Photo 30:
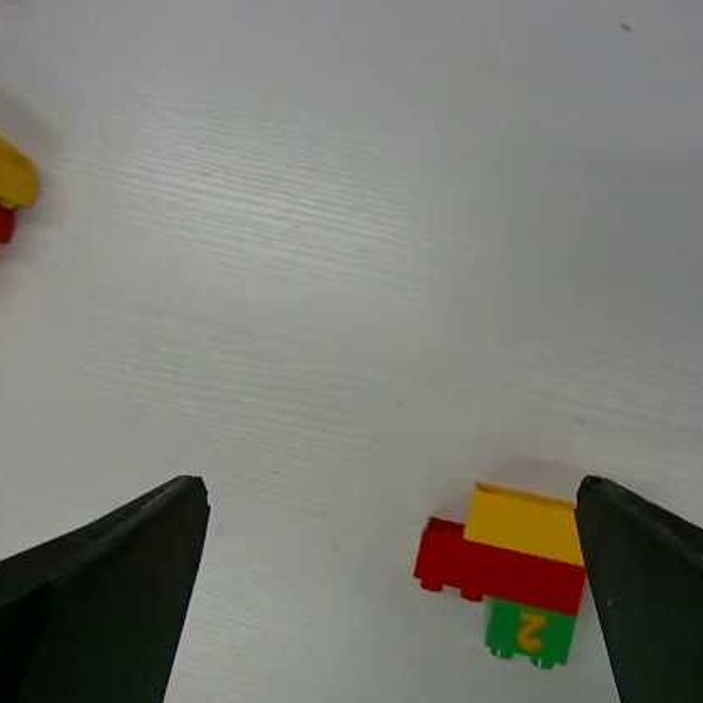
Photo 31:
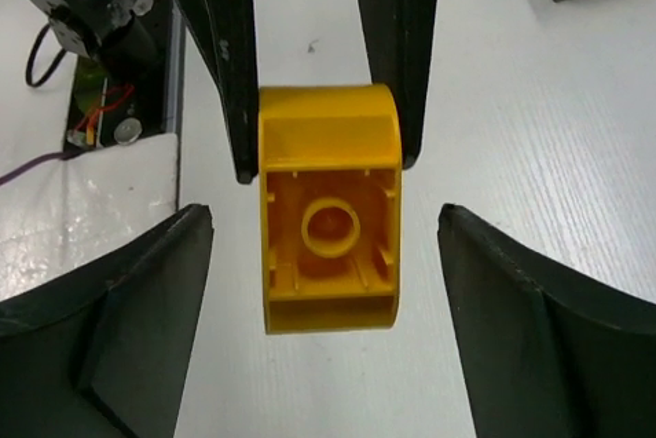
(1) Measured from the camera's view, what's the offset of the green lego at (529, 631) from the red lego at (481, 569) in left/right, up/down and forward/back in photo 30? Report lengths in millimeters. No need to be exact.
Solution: Right 18 mm, then down 23 mm, then back 3 mm.
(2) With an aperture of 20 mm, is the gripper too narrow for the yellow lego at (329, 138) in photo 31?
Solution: Yes.
